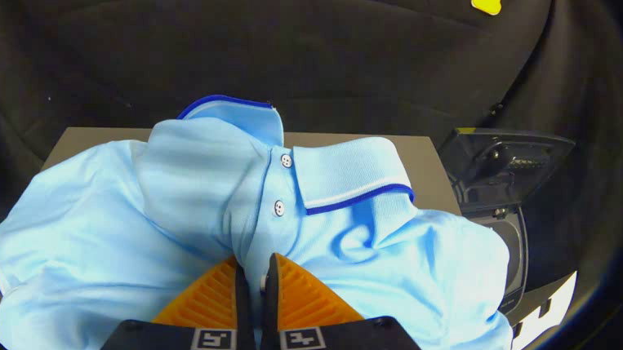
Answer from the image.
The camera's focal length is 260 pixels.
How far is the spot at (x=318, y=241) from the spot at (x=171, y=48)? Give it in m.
0.612 meters.

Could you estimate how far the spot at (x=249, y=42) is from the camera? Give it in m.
0.534 meters.

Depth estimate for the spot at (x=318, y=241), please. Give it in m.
0.166 meters.

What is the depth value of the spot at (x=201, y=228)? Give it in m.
0.155 meters.

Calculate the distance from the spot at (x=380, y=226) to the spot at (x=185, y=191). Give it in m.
0.132 meters.

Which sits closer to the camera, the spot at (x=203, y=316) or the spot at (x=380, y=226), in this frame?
The spot at (x=203, y=316).

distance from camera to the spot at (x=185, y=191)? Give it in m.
0.161 meters.

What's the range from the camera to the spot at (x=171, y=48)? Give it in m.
0.495 meters.

